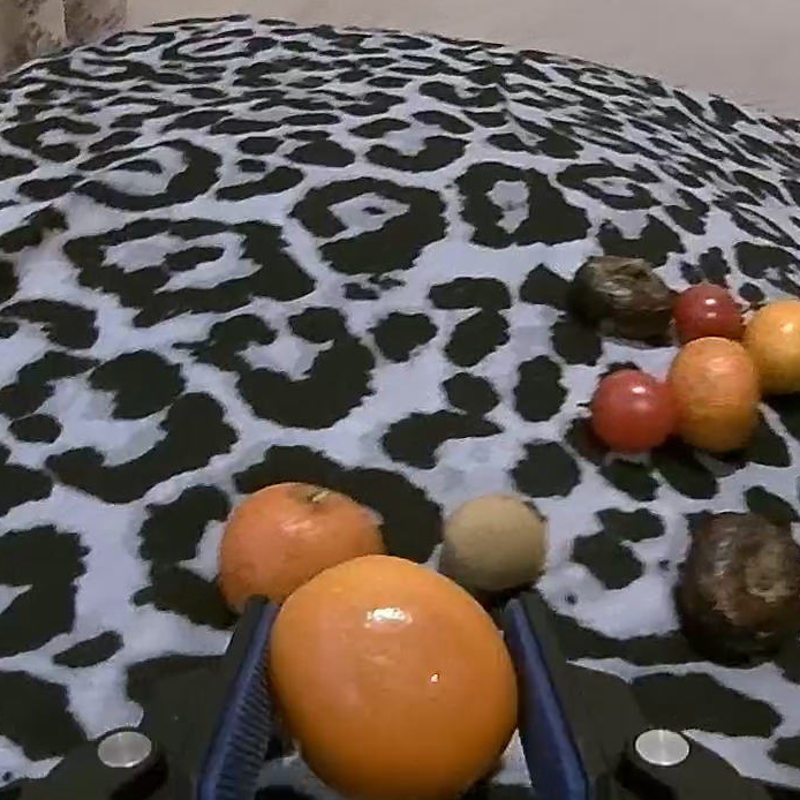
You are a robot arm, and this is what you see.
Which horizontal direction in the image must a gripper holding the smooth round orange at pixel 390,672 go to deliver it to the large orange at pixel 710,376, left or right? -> right
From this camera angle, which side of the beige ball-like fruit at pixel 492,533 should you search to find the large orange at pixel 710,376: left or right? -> right
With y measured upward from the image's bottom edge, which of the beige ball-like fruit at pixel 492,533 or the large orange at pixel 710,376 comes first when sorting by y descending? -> the large orange
